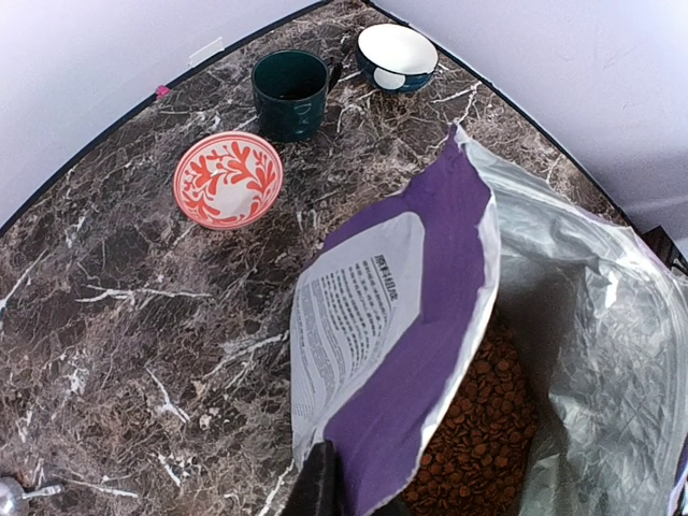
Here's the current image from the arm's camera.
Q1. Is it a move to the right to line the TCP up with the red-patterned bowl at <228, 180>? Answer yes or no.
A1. No

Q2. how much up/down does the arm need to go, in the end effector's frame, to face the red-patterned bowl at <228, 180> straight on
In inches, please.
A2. Up by 0.2 inches

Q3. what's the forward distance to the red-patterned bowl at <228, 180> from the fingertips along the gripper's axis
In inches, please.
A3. Approximately 13.5 inches

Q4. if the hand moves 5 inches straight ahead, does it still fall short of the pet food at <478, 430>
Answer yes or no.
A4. No

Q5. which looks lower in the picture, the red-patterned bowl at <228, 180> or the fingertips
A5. The fingertips

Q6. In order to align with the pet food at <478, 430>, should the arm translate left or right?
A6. Right

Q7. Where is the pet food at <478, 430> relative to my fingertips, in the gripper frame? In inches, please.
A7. Right by 3.7 inches, down by 4.2 inches and forward by 3.6 inches

